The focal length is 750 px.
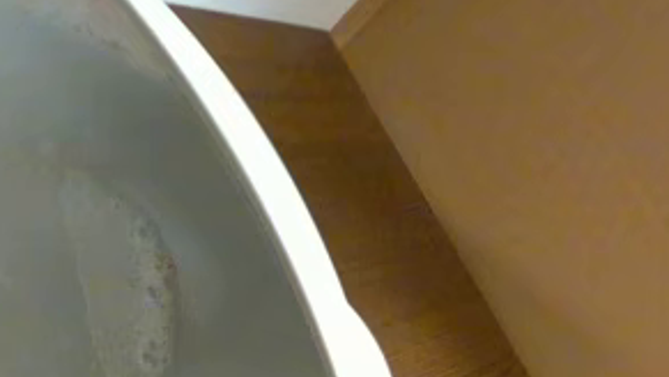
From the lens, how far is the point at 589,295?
2.168 feet

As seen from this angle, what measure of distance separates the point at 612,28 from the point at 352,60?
11.49 inches

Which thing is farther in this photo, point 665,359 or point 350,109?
point 350,109

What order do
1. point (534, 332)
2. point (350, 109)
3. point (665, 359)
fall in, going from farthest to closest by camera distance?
point (350, 109) > point (534, 332) > point (665, 359)

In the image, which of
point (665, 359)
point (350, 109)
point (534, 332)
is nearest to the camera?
point (665, 359)

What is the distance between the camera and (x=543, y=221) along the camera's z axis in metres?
0.69

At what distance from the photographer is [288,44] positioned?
768 millimetres

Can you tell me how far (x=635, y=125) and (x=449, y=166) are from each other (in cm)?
19.1

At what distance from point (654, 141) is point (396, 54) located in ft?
0.95

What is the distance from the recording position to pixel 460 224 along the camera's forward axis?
29.46 inches

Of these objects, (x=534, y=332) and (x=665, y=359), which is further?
(x=534, y=332)

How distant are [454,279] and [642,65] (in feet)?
0.84

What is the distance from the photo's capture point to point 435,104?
2.527 feet

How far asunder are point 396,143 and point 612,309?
283 mm

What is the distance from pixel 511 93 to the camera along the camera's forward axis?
714mm

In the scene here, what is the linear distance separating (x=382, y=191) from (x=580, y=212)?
0.18 metres

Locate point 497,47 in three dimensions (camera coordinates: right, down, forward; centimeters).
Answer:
(16.0, -13.7, 72.4)

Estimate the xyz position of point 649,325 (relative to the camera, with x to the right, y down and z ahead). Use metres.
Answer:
(0.273, 0.118, 0.625)

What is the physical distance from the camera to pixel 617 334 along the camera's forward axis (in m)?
0.64

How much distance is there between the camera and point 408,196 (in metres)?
0.74

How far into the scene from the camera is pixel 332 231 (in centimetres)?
63.4

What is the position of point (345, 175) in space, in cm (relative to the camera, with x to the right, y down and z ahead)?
(1.2, -1.1, 69.5)
